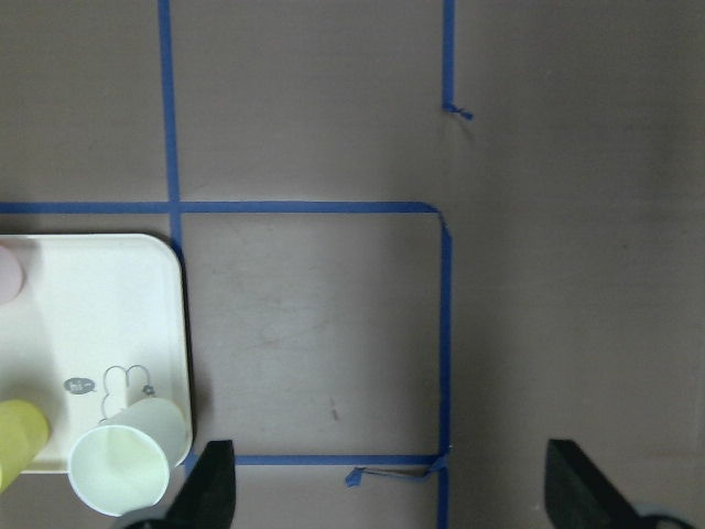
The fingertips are 12.0 in off the table.
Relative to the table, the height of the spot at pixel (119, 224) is 0.0 in.
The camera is 17.9 in above the table.
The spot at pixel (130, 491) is 2.3 in above the table.
